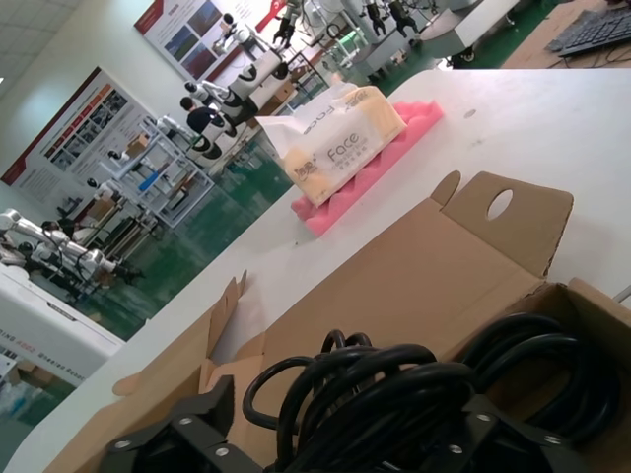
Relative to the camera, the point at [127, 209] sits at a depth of 627.9 cm.
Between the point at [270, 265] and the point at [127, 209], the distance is 648.2 cm.
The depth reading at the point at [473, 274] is 24.4 cm.
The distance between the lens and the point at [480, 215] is 28.6 cm.
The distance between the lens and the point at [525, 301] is 19.3 cm.
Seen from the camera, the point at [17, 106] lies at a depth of 638.4 cm.
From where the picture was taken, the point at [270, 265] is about 57.1 cm away.
